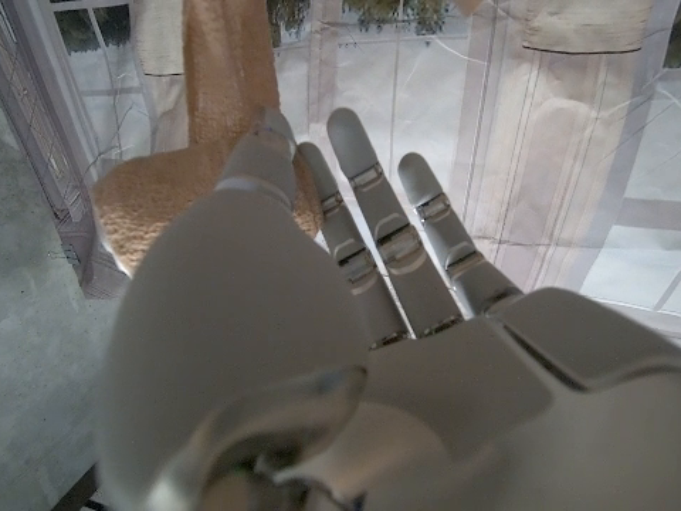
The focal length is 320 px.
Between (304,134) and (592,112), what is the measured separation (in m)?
0.33

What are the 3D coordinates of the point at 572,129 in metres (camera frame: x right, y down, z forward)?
(0.255, -0.126, 0.339)

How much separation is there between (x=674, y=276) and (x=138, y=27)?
82.3cm

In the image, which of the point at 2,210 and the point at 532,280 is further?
the point at 2,210

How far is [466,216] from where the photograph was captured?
41.5cm

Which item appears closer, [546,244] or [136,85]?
[546,244]

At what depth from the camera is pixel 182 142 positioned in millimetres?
539

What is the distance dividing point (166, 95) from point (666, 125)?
683 millimetres

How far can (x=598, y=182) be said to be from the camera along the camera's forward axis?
1.142 ft

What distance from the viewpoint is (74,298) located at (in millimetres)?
965

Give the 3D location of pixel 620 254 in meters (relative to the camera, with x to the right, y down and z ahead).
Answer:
(0.342, -0.001, 0.371)

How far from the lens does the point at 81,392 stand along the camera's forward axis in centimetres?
102.5

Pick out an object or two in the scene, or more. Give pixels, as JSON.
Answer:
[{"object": "wrap", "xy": [212, 142]}]

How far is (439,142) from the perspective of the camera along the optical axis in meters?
0.38

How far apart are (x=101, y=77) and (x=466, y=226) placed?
0.69 metres

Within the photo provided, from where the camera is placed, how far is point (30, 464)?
890 mm

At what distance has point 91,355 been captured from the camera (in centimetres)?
104.4
